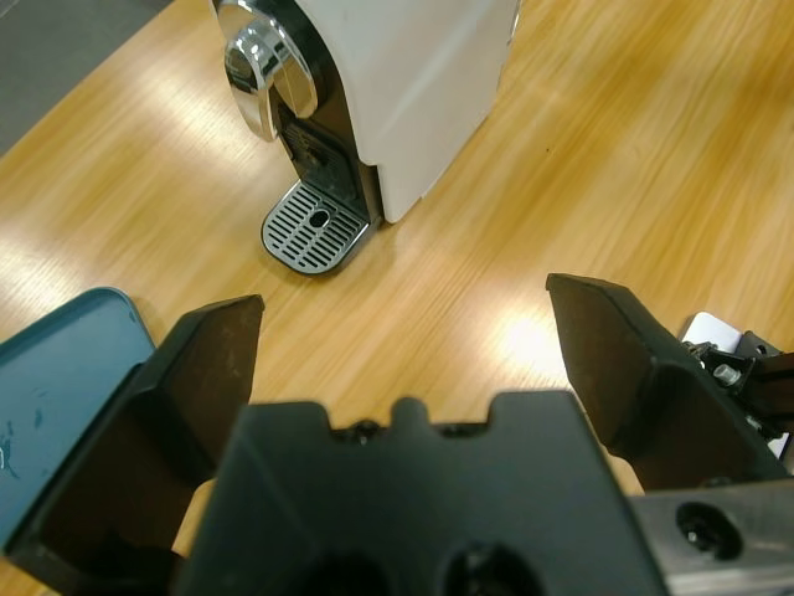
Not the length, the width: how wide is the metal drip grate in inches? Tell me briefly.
3.2 in
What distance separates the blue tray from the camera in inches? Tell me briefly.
13.0 in.
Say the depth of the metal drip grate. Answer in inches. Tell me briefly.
Looks like 13.2 in.
